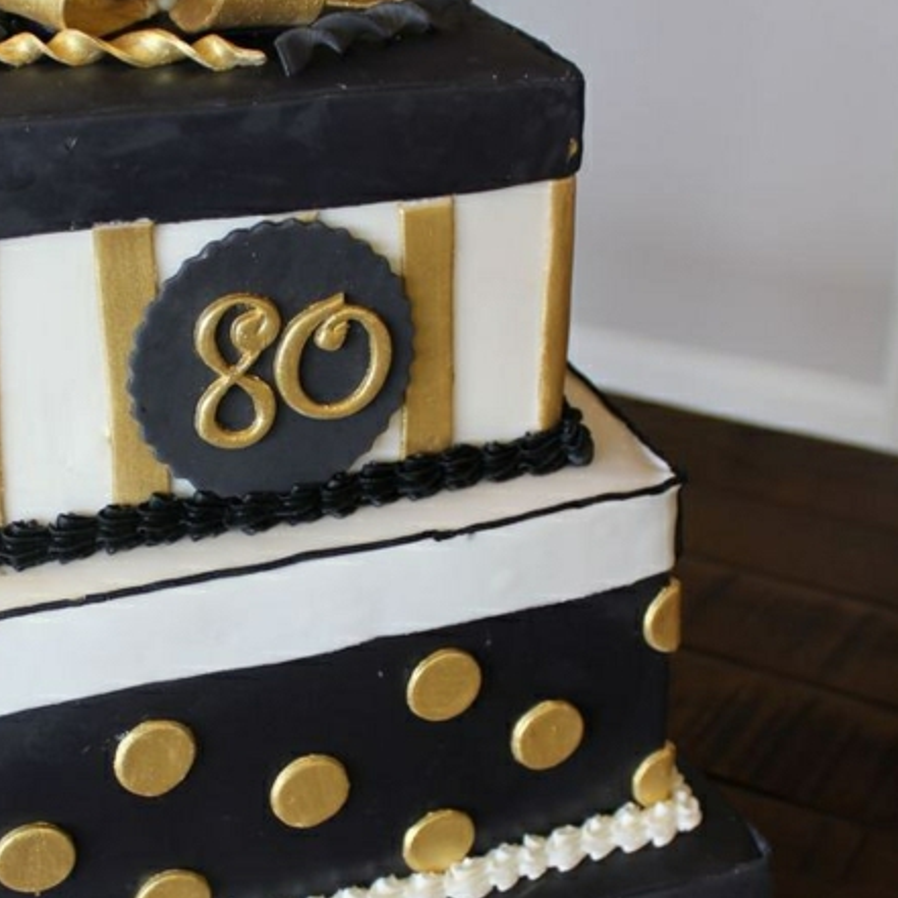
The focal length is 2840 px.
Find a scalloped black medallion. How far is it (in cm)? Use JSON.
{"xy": [271, 357], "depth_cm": 76.3}
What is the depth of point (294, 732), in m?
0.797
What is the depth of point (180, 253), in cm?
74.5
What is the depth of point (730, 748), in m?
1.054
